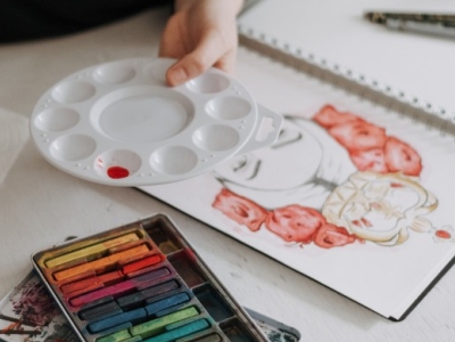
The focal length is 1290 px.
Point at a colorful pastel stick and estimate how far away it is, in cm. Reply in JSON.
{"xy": [118, 287], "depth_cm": 83.8}
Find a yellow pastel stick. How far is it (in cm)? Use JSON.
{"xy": [91, 250], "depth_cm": 86.7}
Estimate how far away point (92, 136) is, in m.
0.93
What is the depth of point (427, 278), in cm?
86.5
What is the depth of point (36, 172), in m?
0.97
